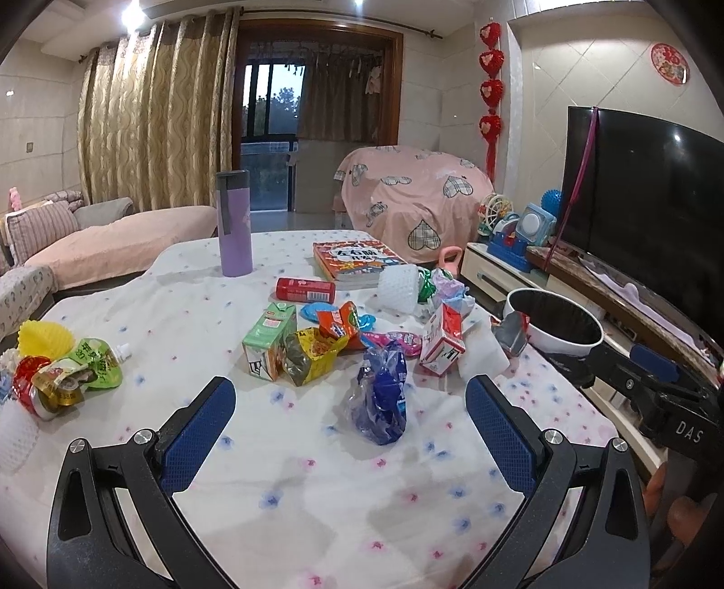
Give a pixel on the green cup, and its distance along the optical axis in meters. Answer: No green cup in this image.
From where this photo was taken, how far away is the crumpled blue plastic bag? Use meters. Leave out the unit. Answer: 0.209
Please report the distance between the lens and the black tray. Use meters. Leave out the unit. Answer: No black tray in this image.
